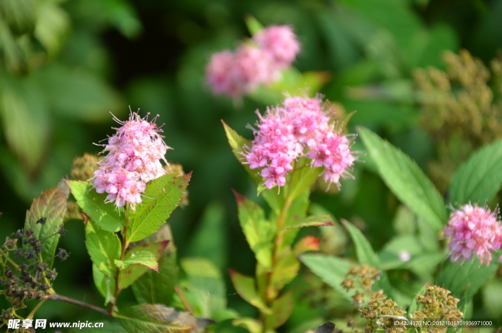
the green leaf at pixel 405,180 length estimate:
6.0 centimetres
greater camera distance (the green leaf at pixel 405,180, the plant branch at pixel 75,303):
the green leaf
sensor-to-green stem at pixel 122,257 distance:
23.2 centimetres
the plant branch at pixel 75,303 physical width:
0.2 centimetres
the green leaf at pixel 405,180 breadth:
1.7 centimetres
